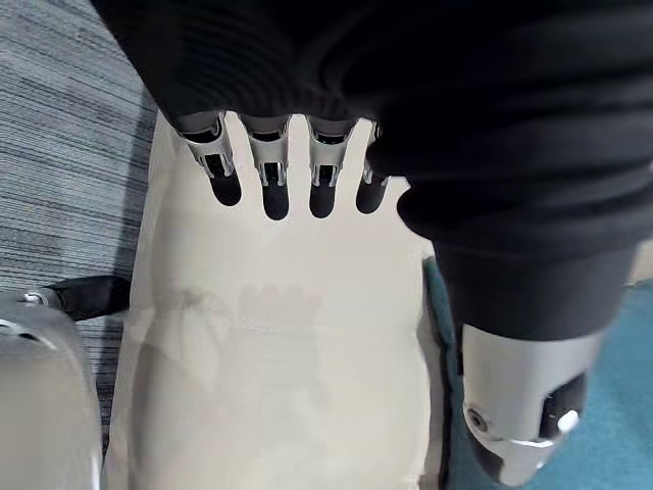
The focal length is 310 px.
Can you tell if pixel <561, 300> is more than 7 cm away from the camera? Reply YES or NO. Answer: NO.
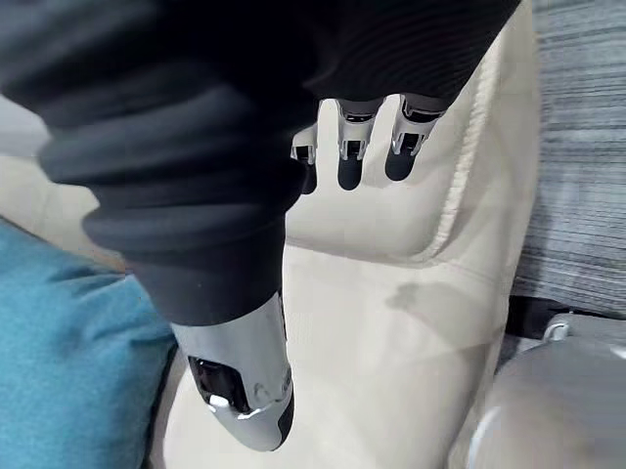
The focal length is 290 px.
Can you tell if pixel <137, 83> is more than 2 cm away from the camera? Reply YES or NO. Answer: YES.
